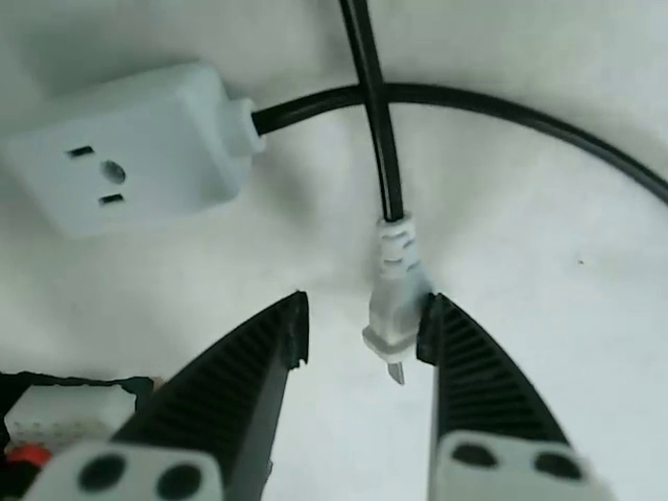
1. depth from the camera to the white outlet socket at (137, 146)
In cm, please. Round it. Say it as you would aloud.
ten centimetres
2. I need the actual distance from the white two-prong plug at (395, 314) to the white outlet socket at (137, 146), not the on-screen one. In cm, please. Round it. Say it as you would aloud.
eight centimetres
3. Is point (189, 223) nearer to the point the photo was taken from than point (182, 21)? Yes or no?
no
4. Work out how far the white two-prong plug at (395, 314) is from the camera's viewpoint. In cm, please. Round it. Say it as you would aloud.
thirteen centimetres
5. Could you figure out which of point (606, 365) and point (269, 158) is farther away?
point (606, 365)
